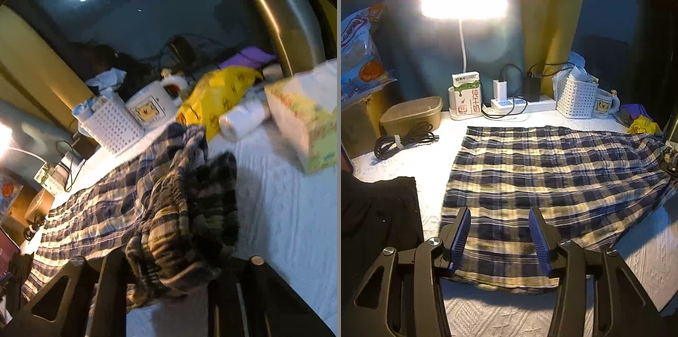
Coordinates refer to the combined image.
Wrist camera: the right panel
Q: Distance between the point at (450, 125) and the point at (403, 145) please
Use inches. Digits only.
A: 4.9
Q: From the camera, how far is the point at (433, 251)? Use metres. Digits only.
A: 0.066
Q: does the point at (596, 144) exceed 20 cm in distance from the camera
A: yep
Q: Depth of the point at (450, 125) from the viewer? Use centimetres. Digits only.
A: 36.2
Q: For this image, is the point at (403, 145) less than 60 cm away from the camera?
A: yep
